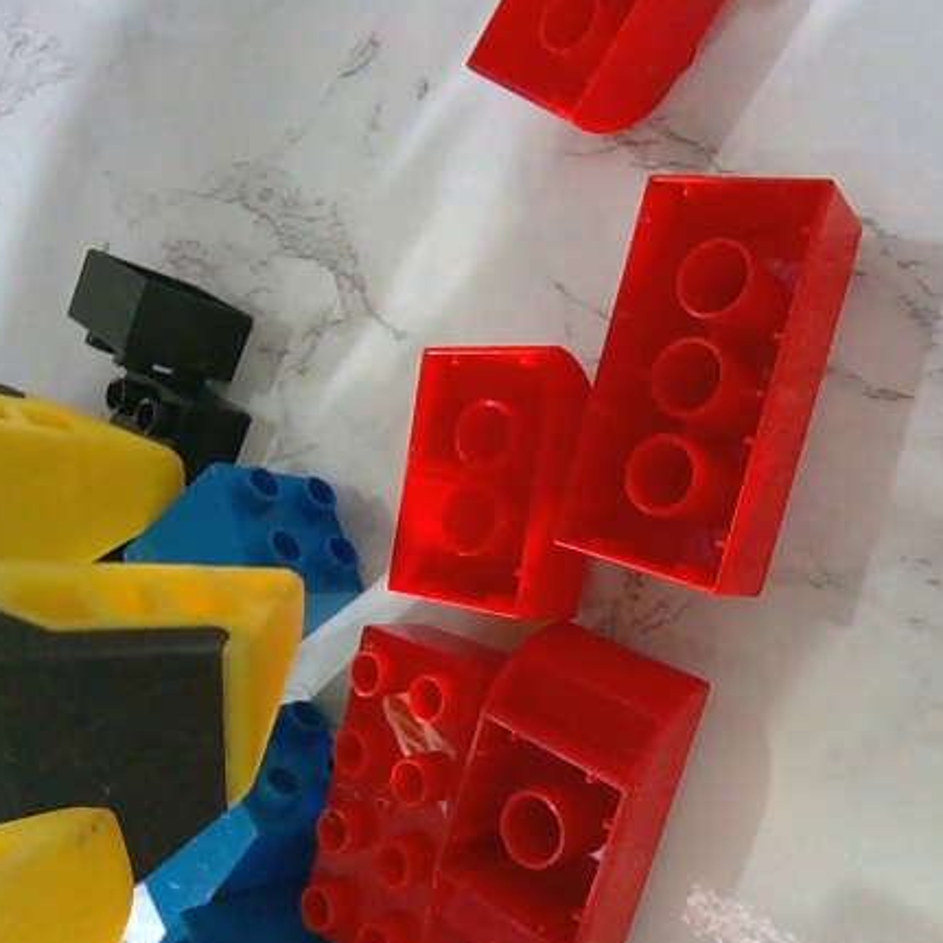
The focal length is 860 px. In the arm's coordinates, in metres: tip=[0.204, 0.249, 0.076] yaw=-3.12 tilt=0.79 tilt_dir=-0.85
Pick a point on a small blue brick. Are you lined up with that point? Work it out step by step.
Small blue brick: pixel (257, 843)
Spot straight below the gripper: (760, 787)
Gap right in the picture ≈ -0.092 m
Gap up in the picture ≈ -0.015 m
Picture right, in the arm's axes = (cos(yaw), sin(yaw)) = (cos(-3.12), sin(-3.12)) = (-1.000, -0.022)
Picture up, in the arm's axes = (-sin(yaw), cos(yaw)) = (0.022, -1.000)
Move = gap right × picture right + gap up × picture up = -0.092 × (-1.000, -0.022) + (-0.015) × (0.022, -1.000) = (0.092, 0.017) m
Goal = tip + move = (0.204, 0.249) + (0.092, 0.017) = (0.296, 0.266) m
Distance to move = √(0.092² + 0.017²) = 0.094 m
Lined up (within 0.02 m)? 0.094 ≥ 0.02, so no
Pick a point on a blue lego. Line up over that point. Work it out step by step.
Blue lego: pixel (243, 515)
Spot straight below the gripper: (760, 787)
Gap right in the picture ≈ -0.101 m
Gap up in the picture ≈ 0.051 m
Picture right, in the arm's axes = (cos(yaw), sin(yaw)) = (cos(-3.12), sin(-3.12)) = (-1.000, -0.022)
Picture up, in the arm's axes = (-sin(yaw), cos(yaw)) = (0.022, -1.000)
Move = gap right × picture right + gap up × picture up = -0.101 × (-1.000, -0.022) + 0.051 × (0.022, -1.000) = (0.102, -0.049) m
Goal = tip + move = (0.204, 0.249) + (0.102, -0.049) = (0.306, 0.200) m
Distance to move = √(0.102² + (-0.049)²) = 0.113 m
Lined up already (within 0.02 m)? 0.113 ≥ 0.02, so no
